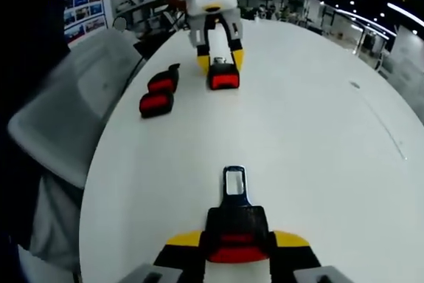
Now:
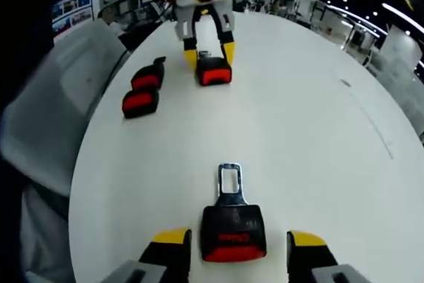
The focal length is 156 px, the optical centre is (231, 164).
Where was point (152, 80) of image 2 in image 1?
[167, 83]
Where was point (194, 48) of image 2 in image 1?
[207, 54]
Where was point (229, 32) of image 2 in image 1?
[238, 40]
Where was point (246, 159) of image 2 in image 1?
[254, 158]
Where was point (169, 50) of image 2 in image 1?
[184, 57]
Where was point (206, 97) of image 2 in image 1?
[216, 101]
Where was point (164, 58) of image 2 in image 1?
[179, 64]
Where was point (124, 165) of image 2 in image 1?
[137, 161]
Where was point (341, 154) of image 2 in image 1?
[350, 155]
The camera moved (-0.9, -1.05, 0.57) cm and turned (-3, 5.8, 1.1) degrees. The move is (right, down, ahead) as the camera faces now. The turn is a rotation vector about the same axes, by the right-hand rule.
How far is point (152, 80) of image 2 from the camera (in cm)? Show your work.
Same point in image 1: (167, 83)
Lens distortion: too large to triangulate
Depth by eye ~ 19.0 cm
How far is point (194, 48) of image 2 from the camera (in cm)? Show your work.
Same point in image 1: (207, 54)
Lens distortion: too large to triangulate
Depth by eye ~ 19.5 cm
